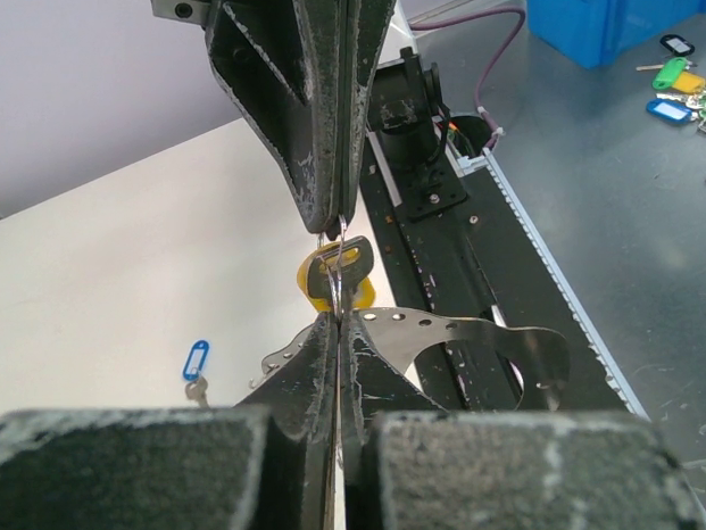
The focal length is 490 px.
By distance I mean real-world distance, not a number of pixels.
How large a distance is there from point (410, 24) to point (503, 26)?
0.15 m

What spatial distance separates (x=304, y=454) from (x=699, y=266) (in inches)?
19.82

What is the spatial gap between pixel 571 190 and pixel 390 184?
20.6cm

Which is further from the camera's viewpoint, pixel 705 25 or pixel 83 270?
pixel 83 270

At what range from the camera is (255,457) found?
0.109ft

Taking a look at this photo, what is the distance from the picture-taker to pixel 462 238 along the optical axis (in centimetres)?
53.1

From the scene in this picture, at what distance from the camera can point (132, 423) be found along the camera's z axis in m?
0.03

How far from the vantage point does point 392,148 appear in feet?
1.91

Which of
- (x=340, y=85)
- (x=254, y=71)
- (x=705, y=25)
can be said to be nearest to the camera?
(x=340, y=85)

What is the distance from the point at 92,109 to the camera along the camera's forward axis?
31.67 inches

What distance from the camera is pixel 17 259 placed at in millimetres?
774

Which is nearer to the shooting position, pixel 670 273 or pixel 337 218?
pixel 337 218

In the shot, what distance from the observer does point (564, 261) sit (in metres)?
0.48

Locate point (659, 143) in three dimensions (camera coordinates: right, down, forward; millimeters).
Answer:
(327, -129, 523)

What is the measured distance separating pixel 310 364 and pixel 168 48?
79.8 centimetres

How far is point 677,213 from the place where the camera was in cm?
47.3

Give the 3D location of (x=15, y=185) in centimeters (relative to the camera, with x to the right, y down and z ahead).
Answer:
(-62.1, -14.5, 87.9)

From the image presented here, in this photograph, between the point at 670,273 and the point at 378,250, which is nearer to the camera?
the point at 670,273

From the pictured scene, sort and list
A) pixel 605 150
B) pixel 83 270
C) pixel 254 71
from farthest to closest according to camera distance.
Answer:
1. pixel 83 270
2. pixel 605 150
3. pixel 254 71

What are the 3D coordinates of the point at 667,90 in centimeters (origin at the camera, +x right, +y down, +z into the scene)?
(35.8, -19.8, 55.7)

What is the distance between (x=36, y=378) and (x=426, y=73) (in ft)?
1.98

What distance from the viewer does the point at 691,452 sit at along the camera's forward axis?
0.36m

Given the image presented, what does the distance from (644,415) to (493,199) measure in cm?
26.0
